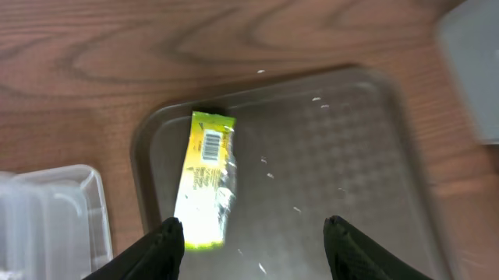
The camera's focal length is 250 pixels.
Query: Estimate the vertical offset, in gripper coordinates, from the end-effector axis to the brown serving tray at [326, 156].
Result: 6.9 cm down
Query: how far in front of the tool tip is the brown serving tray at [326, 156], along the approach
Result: about 17.7 cm
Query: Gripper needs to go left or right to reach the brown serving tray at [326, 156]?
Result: right
